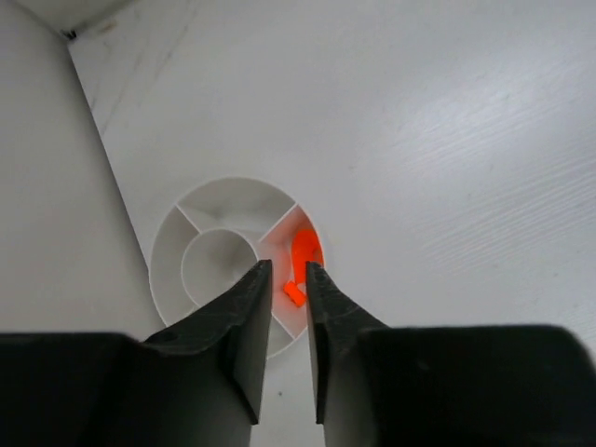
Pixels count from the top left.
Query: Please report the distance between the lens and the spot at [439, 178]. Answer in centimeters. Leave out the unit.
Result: 34.7
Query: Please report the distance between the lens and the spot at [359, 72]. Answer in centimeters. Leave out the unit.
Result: 36.8
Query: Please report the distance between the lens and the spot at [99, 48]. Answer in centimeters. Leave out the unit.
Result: 43.8
